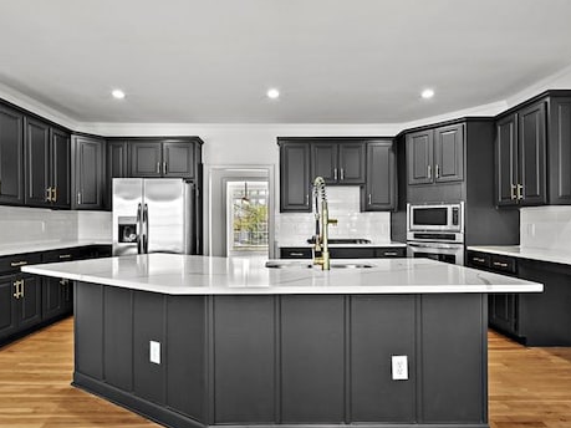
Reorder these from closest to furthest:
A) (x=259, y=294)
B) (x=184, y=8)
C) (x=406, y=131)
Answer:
(x=259, y=294), (x=184, y=8), (x=406, y=131)

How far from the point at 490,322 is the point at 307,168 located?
2908mm

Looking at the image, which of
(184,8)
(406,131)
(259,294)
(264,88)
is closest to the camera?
(259,294)

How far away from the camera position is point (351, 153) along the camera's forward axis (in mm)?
6296

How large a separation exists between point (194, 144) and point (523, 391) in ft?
15.5

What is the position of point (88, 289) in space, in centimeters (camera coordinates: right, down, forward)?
(-135, 52, 314)

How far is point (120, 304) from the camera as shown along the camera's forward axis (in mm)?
2930

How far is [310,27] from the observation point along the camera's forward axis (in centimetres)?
338

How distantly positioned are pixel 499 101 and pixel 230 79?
10.7 feet

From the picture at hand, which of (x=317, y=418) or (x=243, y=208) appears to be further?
(x=243, y=208)

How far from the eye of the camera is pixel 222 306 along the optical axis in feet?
8.02

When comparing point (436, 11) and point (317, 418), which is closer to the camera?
point (317, 418)

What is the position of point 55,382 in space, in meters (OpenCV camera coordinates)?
(-1.68, 1.23, 3.33)

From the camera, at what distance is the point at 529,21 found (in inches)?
131

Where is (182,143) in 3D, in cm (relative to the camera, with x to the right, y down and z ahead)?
(-140, -95, 623)

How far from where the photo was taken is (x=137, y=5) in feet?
9.84

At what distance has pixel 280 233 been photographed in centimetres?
661

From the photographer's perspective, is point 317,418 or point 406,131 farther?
point 406,131

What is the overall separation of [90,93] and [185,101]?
3.40 feet

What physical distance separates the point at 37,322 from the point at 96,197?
1946 mm

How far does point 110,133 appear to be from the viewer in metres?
6.55

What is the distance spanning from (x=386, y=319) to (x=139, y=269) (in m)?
1.58

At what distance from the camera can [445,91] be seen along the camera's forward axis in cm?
512
